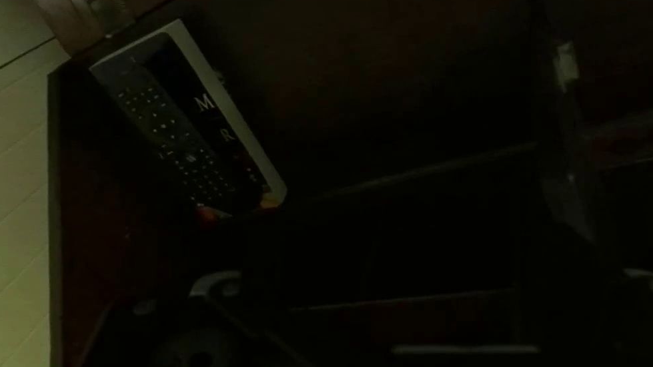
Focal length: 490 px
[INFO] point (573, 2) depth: 0.325m
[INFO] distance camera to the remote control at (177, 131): 0.429m
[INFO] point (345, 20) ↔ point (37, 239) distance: 0.713m
